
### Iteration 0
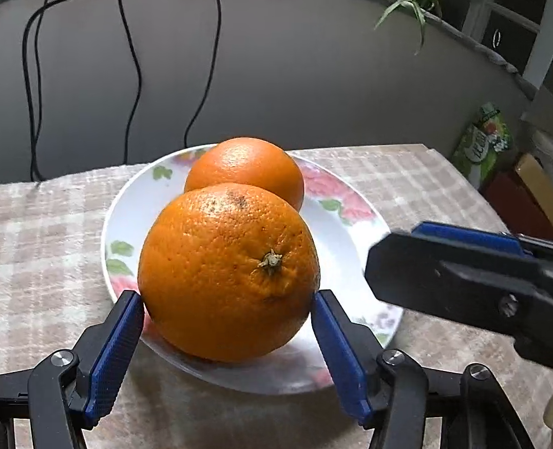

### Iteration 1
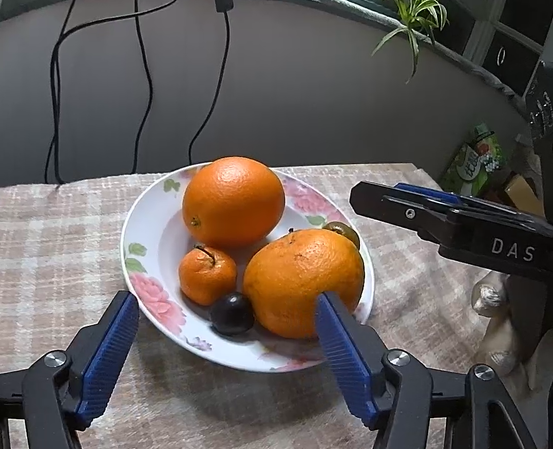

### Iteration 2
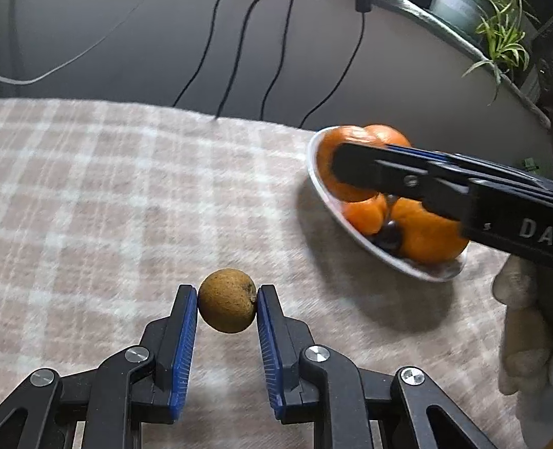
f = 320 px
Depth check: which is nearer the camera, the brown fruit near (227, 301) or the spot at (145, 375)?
The spot at (145, 375)
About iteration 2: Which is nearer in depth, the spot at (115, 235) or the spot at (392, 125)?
The spot at (115, 235)
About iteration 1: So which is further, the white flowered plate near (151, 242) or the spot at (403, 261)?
The spot at (403, 261)
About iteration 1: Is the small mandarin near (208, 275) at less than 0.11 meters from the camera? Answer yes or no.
No
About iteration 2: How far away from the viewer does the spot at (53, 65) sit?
0.317 meters
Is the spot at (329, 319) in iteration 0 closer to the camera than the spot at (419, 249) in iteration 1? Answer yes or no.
Yes
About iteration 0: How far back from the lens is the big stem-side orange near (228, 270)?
0.099 meters
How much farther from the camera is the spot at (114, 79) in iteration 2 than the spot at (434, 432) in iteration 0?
0.223 meters
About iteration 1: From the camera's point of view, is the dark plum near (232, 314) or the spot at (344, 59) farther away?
The spot at (344, 59)
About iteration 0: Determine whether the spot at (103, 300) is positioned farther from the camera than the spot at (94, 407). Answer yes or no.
Yes
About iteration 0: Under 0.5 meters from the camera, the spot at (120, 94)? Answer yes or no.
Yes
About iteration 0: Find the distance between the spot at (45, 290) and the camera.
0.145 meters
